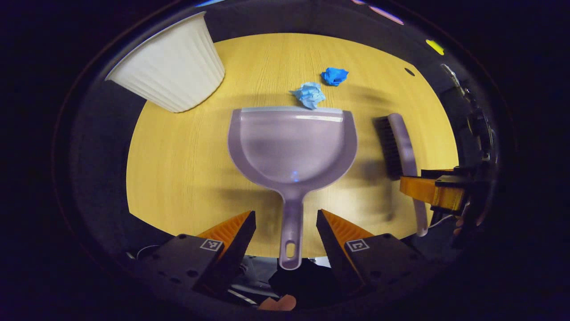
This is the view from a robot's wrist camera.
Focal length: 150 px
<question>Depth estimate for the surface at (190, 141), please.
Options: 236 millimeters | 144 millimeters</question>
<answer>236 millimeters</answer>
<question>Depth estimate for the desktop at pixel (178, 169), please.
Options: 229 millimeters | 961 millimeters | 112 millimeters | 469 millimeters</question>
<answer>229 millimeters</answer>
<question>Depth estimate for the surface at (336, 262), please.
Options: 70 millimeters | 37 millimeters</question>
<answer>70 millimeters</answer>
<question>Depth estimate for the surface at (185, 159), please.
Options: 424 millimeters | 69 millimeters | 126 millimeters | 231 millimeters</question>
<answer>231 millimeters</answer>
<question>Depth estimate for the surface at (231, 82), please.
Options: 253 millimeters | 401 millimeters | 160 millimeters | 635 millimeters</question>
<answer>253 millimeters</answer>
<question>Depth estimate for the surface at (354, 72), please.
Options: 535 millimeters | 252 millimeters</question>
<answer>252 millimeters</answer>
